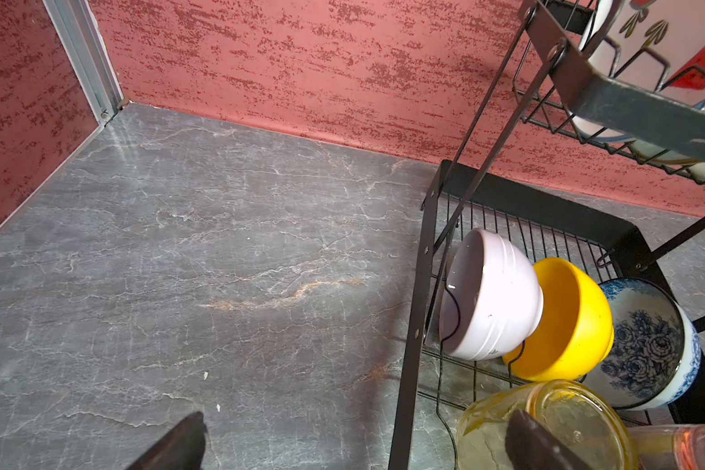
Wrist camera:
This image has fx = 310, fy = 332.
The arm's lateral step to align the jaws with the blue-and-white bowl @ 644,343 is 28.6cm right.
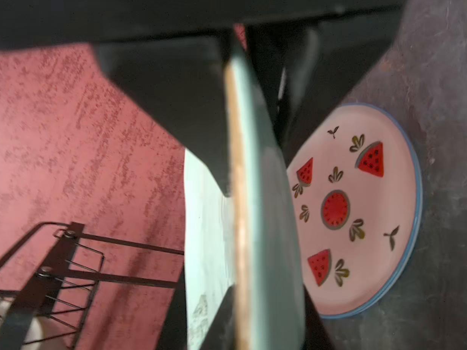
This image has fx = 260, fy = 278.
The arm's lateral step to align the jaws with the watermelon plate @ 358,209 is 9.1cm right.
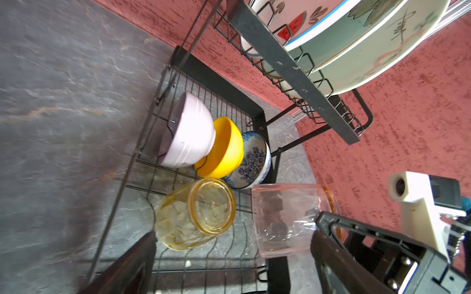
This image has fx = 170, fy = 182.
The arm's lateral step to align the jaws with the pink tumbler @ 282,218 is 5.7cm right.
